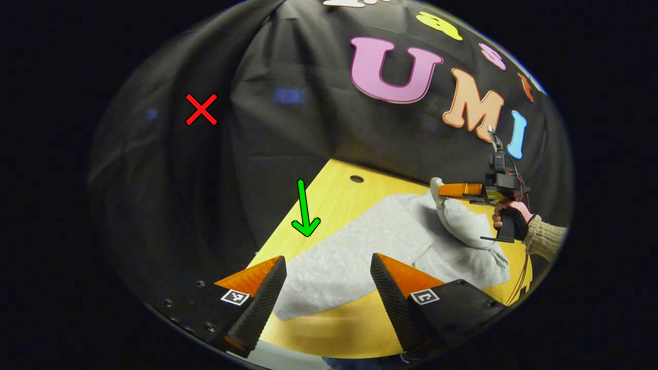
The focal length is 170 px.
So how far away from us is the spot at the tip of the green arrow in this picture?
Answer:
0.331 meters.
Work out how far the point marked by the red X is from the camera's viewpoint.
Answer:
0.321 meters.
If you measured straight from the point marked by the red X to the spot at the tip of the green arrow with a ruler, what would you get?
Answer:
0.500 meters.
